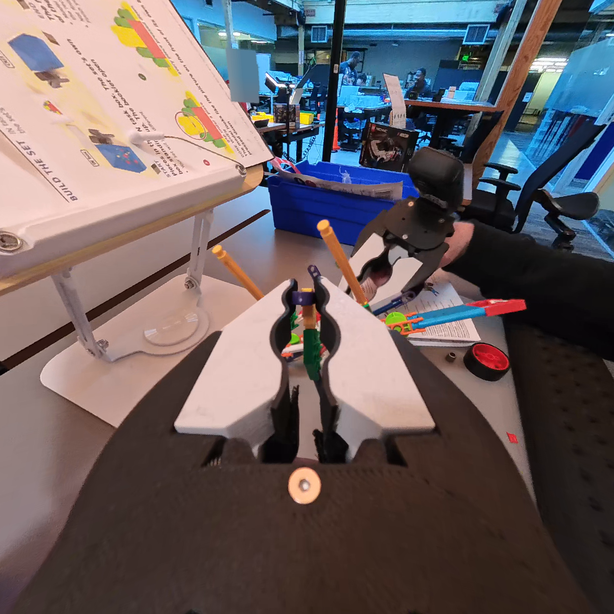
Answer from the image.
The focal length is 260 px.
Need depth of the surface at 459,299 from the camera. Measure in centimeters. Roughly 37.3 centimeters.
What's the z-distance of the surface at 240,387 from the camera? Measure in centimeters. About 7.3 centimeters from the camera.
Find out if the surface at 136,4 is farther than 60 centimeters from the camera No
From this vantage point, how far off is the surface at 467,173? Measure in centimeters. The depth is 186.8 centimeters.
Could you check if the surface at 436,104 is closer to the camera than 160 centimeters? No
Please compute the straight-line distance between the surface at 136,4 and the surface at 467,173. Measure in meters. That's roughly 2.196 meters.
